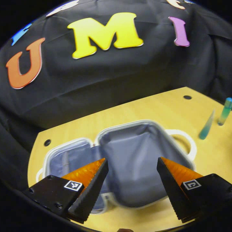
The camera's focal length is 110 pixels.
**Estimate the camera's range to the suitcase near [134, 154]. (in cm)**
Around 27.4 centimetres.

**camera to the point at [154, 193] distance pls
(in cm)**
Roughly 16.0 centimetres from the viewpoint.

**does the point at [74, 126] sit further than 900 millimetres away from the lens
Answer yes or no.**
No.

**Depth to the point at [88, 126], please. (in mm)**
Its depth is about 470 millimetres.

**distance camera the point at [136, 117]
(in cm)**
Depth: 44.4 centimetres.

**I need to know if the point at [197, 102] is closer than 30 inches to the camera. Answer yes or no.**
Yes.

